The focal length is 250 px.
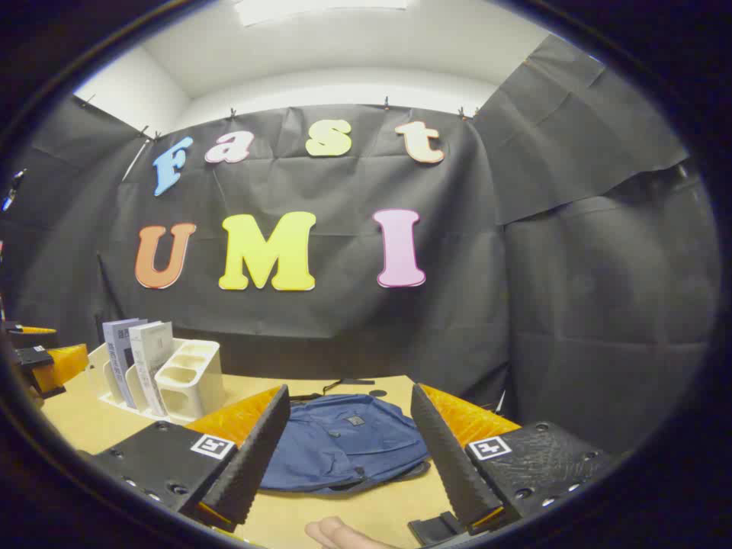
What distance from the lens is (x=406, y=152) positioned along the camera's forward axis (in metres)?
0.918

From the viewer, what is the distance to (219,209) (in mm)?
816

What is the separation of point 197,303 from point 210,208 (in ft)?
1.380

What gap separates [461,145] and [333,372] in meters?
1.135

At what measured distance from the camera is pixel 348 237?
33.82 inches

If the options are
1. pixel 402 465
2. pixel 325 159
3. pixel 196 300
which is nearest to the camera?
pixel 402 465

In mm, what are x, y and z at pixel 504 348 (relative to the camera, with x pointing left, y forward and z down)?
(-531, 811, 298)

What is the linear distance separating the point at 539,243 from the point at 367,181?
656mm

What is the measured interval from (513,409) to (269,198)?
4.240 ft

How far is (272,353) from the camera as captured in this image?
76.7cm

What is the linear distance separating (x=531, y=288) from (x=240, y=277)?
0.990 m

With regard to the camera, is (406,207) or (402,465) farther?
(406,207)

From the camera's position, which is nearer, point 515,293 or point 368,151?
point 515,293

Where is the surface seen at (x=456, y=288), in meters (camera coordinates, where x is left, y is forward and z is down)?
(-0.320, 0.849, 0.050)

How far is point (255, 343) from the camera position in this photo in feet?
2.505

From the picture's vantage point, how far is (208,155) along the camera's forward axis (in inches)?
31.35

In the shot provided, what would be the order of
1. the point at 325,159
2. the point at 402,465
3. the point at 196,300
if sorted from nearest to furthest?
the point at 402,465 → the point at 196,300 → the point at 325,159

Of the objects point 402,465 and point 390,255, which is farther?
point 390,255

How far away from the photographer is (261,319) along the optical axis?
2.566 ft

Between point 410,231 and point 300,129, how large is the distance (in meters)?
0.707

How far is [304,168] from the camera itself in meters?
0.889

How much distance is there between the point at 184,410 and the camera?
31.7 centimetres

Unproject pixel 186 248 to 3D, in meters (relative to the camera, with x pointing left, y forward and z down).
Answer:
(0.677, 0.776, -0.133)
